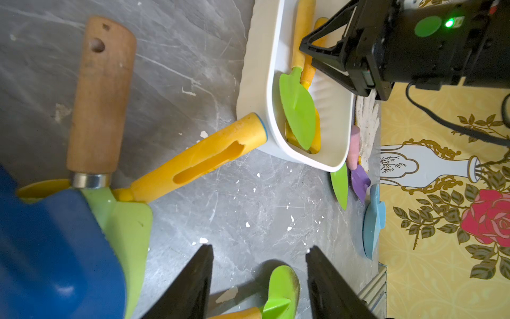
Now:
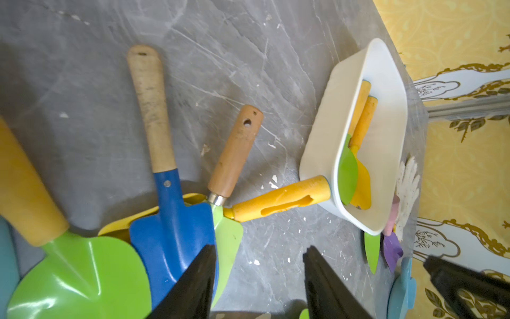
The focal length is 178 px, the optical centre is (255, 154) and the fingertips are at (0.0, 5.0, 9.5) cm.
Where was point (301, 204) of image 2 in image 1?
[233, 157]
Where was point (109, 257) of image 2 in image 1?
out of view
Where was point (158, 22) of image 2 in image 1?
out of view
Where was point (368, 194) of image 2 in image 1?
[323, 131]
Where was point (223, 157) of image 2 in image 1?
[75, 113]
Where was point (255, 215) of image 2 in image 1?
[168, 186]
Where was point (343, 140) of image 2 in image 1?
[273, 63]
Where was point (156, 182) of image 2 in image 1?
out of view
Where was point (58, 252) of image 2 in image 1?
out of view
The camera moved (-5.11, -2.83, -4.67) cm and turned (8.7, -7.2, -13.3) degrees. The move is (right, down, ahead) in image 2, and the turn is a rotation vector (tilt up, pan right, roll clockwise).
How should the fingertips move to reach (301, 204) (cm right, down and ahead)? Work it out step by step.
Same point in image 1: (233, 157)
Lens distortion: small
With the camera's turn undone = (233, 157) rotated by (-8.7, 7.2, 13.3) degrees = (252, 181)
Parallax in x = 252 − 301 = -49 px
Pixels from centre = 252 − 255 = -3 px
Depth = (focal length × move right − pixels from centre × move ahead) / parallax = (178 × (-5.11) − (-3) × (-4.67)) / (-49) = (-909.58 − 14.01) / (-49) = -923.59 / (-49) = 18.8 cm
Right of the camera ≈ 4.8 cm
Down from the camera ≈ 5.0 cm
From the fingertips = (right, down, depth) − fingertips = (4.8, 5.0, 18.8) − (0.0, 5.0, 9.5) = (4.8, 0.0, 9.3) cm
Between the fingers? no
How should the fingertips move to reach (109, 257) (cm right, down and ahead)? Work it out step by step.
Same point in image 1: out of view, so can't triangulate
Estimated depth ≈ 13.0 cm
Right of the camera ≈ -10.7 cm
Down from the camera ≈ 7.0 cm
From the fingertips = (right, down, depth) − fingertips = (-10.7, 7.0, 13.0) − (0.0, 5.0, 9.5) = (-10.7, 2.0, 3.5) cm
Between the fingers? no
